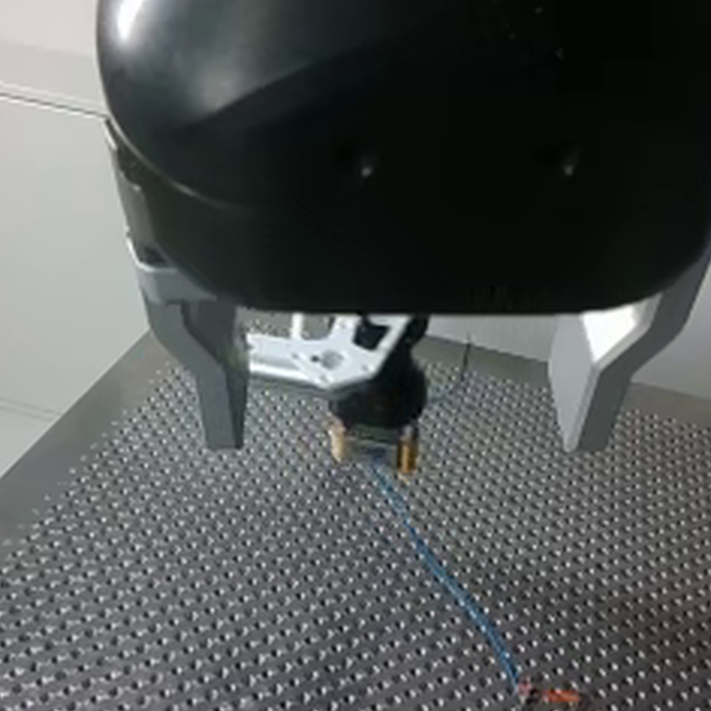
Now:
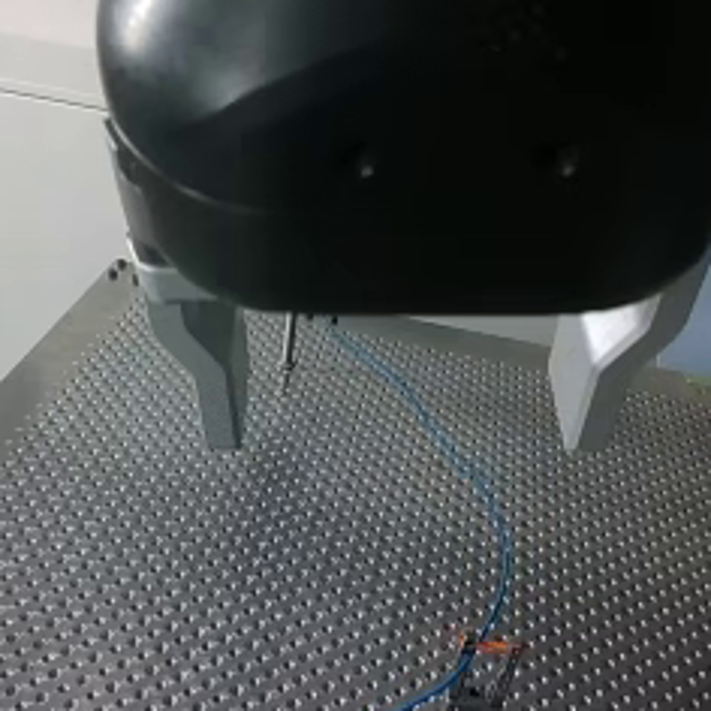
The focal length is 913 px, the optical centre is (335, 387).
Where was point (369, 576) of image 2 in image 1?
[433, 612]
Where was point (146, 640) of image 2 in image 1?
[206, 663]
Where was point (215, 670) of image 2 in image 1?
[274, 699]
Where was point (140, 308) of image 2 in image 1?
hidden
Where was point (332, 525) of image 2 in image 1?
[399, 556]
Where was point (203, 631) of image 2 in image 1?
[263, 658]
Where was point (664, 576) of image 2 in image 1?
out of view
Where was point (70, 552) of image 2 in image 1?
[137, 570]
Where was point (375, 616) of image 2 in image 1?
[438, 653]
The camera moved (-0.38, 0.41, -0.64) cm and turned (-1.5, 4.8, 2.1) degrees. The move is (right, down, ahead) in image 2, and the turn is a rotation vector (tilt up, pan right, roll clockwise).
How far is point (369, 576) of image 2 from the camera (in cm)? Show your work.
In image 1: (433, 612)
Lens distortion: small
Corrected for the turn = (433, 612) rotated by (1.5, -4.8, -2.1) degrees = (363, 583)
Disparity in y = 583 - 576 = 7 px, too small to triangulate
Estimated depth ≈ 73.0 cm
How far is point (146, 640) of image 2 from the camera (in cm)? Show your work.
In image 1: (206, 663)
Lens distortion: small
Corrected for the turn = (206, 663) rotated by (1.5, -4.8, -2.1) degrees = (138, 647)
Disparity in x = 138 - 146 = -8 px, too small to triangulate
Estimated depth ≈ 65.0 cm
